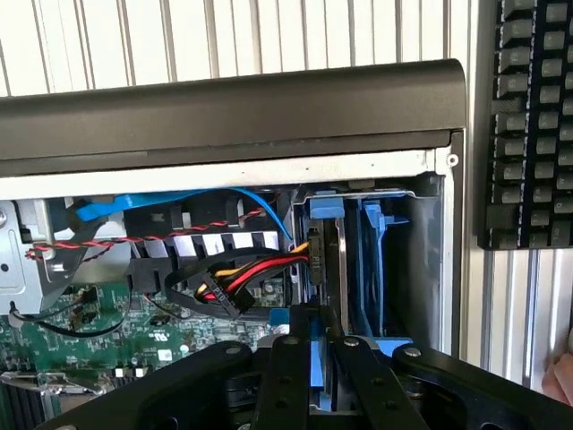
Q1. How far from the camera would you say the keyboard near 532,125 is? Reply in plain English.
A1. The photo places the keyboard near 532,125 at a depth of 274mm.

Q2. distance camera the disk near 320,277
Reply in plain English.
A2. Relative to the camera, the disk near 320,277 sits at a depth of 177mm.

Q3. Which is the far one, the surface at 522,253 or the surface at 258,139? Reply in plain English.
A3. Comparing the surface at 258,139 and the surface at 522,253, the more distant object is the surface at 522,253.

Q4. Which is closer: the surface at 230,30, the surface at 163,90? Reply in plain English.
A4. Looking at the surface at 230,30 and the surface at 163,90, the camera sits closer to the surface at 163,90.

